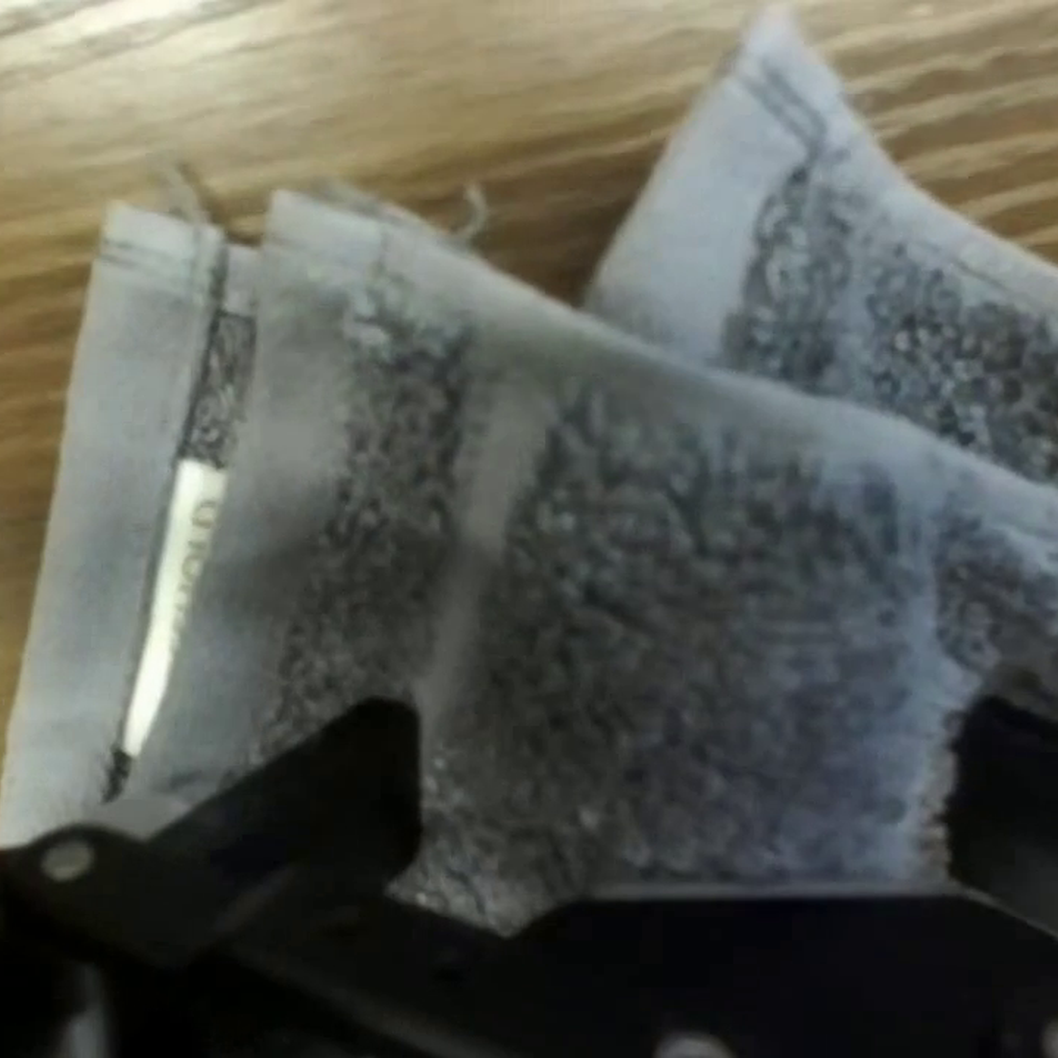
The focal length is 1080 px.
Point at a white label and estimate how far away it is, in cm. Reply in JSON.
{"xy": [199, 482], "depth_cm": 15.6}
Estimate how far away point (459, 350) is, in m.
0.149
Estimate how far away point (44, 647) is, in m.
0.163
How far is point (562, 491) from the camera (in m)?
0.149
